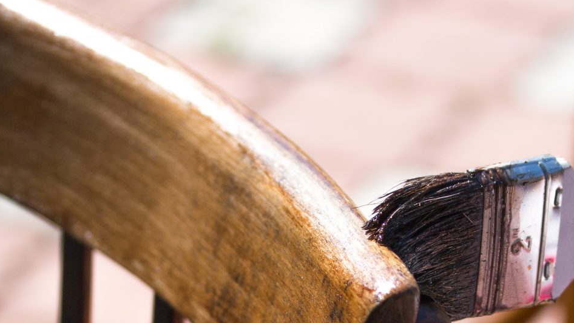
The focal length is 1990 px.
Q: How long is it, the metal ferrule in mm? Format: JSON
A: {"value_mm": 51}
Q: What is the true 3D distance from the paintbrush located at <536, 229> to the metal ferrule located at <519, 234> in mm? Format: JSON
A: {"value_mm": 9}
